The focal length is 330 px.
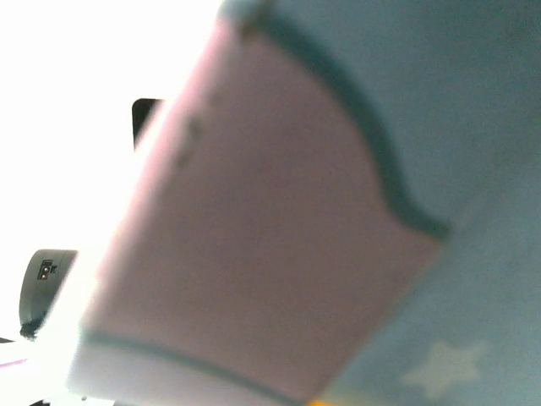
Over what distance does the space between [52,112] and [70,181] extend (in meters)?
0.14

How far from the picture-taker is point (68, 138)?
2.107 feet

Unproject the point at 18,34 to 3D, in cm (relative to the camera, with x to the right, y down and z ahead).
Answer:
(-45.8, -29.7, 58.7)

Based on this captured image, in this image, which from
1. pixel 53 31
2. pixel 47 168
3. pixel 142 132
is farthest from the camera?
pixel 47 168

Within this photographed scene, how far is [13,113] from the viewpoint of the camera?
61.6cm

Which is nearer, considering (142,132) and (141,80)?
(142,132)

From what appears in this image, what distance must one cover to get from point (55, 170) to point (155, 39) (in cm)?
32.5

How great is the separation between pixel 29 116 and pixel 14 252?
279 mm

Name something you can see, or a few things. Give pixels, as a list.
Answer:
- tin box [279, 255]

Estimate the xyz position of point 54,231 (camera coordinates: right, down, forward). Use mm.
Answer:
(-456, 65, 680)

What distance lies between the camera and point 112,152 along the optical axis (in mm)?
661

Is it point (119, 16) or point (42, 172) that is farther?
point (42, 172)

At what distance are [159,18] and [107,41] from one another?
0.10 metres

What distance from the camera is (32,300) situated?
0.646ft

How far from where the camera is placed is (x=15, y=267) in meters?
0.66

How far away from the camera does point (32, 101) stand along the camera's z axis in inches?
24.26

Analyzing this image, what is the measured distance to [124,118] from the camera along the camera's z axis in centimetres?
64.9

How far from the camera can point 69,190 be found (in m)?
0.67
